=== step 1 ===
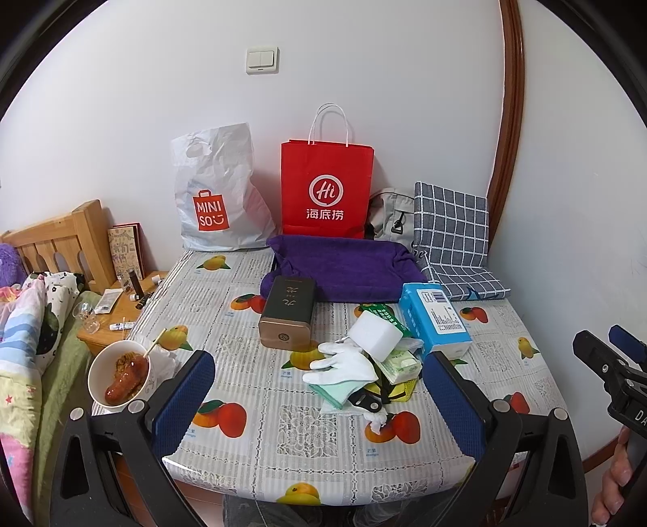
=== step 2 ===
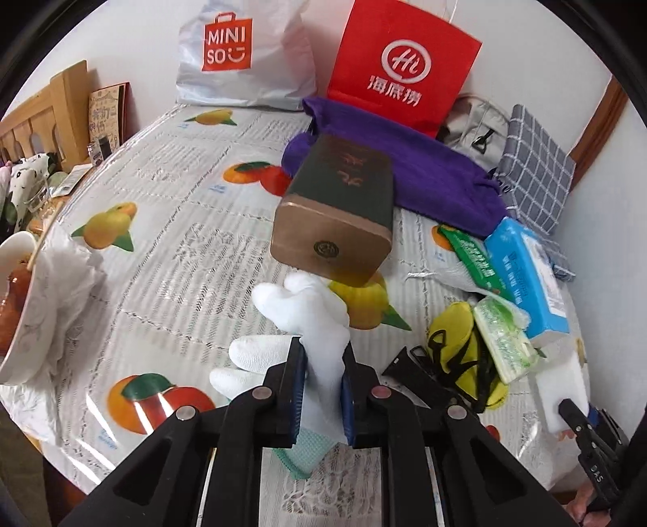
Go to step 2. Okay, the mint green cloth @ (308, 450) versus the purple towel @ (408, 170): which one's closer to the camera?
mint green cloth
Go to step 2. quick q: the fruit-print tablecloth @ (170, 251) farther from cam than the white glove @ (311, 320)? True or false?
true
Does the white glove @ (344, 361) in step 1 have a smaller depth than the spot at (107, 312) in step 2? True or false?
false
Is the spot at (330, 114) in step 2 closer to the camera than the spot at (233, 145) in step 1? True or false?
true
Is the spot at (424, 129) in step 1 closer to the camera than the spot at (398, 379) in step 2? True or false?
false
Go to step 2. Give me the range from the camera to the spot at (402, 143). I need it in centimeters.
37
